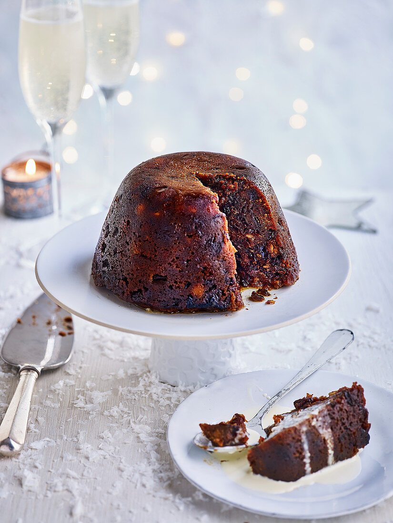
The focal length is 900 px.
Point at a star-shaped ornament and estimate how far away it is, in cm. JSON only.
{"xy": [333, 211], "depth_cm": 99.9}
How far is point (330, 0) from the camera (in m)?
1.032
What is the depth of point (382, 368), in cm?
70.7
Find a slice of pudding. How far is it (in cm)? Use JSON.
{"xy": [313, 435], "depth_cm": 57.9}
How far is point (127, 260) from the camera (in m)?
0.651
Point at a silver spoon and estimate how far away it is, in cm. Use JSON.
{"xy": [304, 372], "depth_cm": 65.6}
